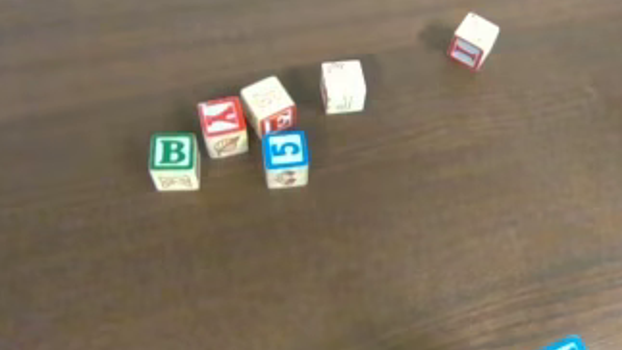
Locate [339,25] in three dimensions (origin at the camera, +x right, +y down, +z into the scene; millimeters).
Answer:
(27, -131, 555)

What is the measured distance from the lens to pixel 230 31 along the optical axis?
54.7 cm

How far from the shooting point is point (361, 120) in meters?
0.508

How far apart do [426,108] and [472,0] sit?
13.7 cm

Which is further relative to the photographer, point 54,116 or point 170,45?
point 170,45

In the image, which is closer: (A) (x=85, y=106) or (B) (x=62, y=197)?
(B) (x=62, y=197)

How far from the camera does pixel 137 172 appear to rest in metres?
0.482

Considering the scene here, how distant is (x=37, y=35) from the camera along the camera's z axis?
0.539 m

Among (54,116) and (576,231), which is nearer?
(576,231)

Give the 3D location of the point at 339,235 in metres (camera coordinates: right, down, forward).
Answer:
(0.022, 0.044, 0.460)

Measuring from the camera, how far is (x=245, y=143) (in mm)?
480

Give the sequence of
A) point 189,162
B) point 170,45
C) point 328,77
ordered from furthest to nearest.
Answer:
point 170,45 → point 328,77 → point 189,162

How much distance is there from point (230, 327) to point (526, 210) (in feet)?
0.780

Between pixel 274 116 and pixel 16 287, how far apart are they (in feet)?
0.671

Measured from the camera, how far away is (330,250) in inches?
17.89

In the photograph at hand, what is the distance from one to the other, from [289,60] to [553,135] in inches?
9.09

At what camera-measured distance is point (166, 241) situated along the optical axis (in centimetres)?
45.6

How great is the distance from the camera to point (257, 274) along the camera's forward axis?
445mm

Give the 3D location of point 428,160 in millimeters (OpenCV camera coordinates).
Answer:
(94, -12, 492)

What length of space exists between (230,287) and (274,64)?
194 millimetres

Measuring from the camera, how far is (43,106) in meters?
0.507

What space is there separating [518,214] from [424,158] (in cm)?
8.6

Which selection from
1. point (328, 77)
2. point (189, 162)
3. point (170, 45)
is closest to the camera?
point (189, 162)
